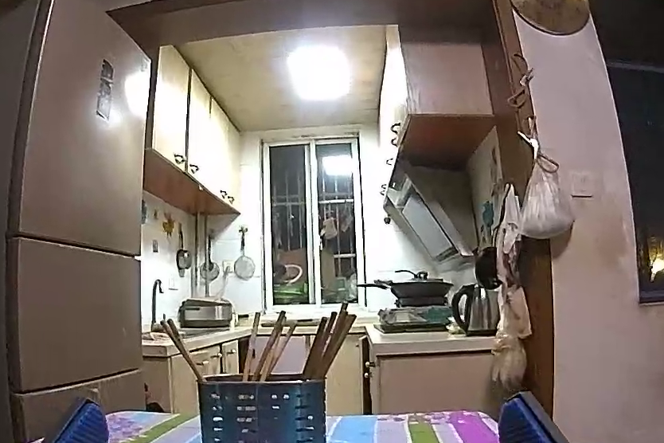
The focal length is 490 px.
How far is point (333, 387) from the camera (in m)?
3.168
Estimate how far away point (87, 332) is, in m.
1.190
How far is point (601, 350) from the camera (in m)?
1.405
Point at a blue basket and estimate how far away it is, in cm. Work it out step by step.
Pixel: (260, 429)
Edges: (201, 435), (325, 435)
Span in the image = 325 - 201 = 124 px
True span: about 14.5 cm
Depth = focal length * true span / span in the image = 490 * 14.5 / 124 = 57.3 cm
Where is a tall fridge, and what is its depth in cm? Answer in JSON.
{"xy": [25, 120], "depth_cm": 99.1}
